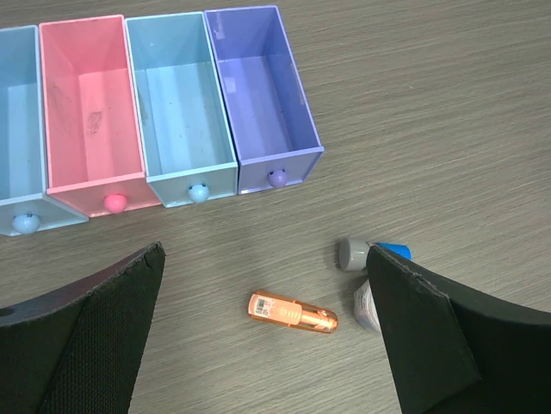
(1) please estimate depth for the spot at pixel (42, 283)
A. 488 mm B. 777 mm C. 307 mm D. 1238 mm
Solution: C. 307 mm
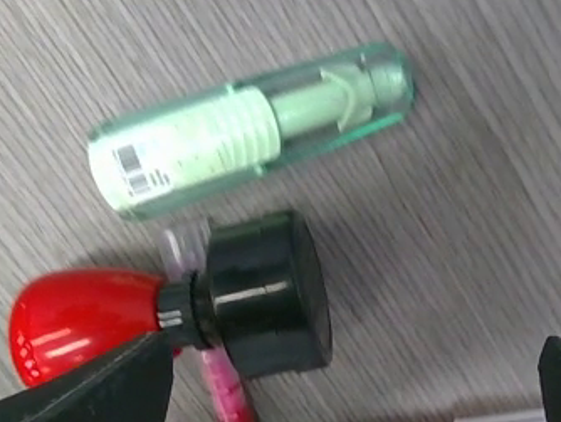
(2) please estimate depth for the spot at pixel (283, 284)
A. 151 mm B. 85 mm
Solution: A. 151 mm
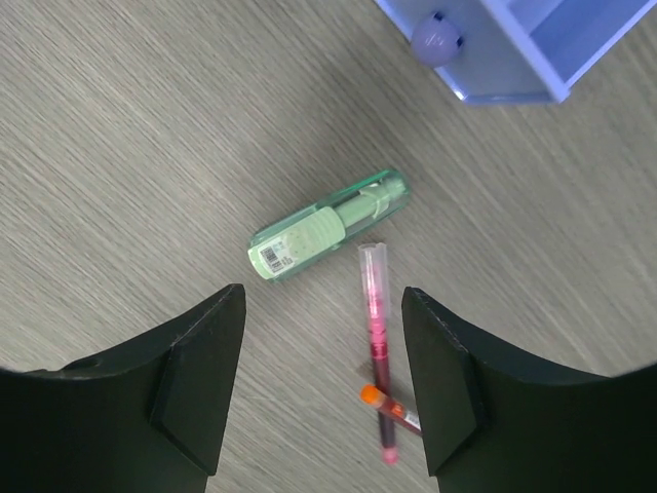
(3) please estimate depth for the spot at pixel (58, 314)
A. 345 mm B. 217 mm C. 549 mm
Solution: B. 217 mm
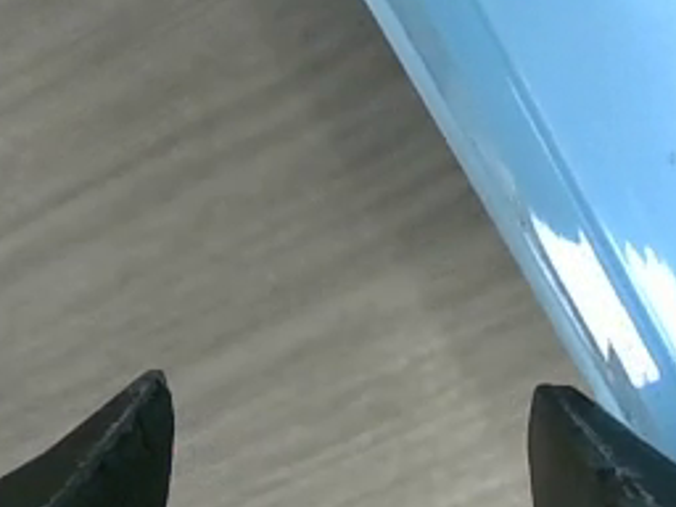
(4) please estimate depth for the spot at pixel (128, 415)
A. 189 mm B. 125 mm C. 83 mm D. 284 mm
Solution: B. 125 mm
